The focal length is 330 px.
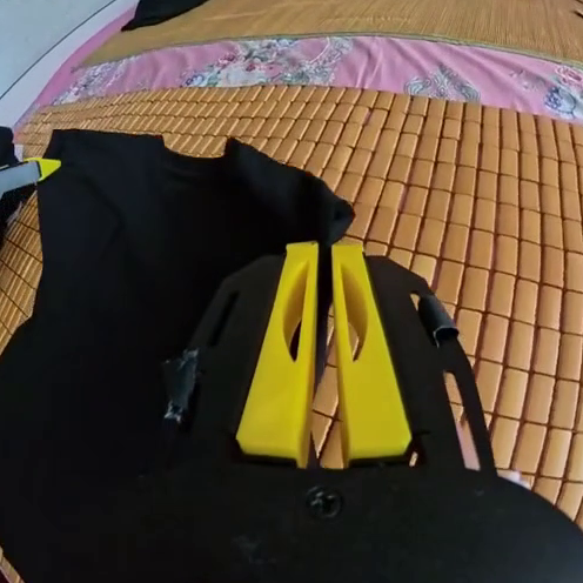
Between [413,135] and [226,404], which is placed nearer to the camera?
[226,404]

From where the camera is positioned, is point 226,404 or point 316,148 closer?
point 226,404

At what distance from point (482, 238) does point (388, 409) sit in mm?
248

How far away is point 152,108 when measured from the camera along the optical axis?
500 mm

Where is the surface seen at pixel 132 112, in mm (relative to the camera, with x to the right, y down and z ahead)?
(-308, -321, 517)

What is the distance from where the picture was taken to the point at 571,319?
8.08 inches

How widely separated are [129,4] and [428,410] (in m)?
1.558

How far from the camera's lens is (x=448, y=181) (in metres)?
0.283

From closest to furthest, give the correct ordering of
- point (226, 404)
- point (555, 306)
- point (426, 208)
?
point (226, 404)
point (555, 306)
point (426, 208)

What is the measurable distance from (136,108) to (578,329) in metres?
0.718

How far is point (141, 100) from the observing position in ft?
1.733

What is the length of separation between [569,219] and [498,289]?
112 millimetres

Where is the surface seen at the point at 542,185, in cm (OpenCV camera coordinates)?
(24.9, -9.9, 25.3)

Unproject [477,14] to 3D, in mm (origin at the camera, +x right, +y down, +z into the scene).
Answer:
(333, -496, 392)

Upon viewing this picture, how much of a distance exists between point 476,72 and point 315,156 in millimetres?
268

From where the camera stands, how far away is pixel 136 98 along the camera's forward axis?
54.0 cm

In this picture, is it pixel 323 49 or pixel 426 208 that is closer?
pixel 426 208

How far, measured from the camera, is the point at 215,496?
2.00 inches

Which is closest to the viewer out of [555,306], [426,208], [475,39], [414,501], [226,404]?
[414,501]

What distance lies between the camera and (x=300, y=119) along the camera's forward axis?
0.376 meters

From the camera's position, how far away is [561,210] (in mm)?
238

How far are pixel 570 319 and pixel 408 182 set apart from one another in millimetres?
197

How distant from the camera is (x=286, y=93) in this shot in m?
0.408
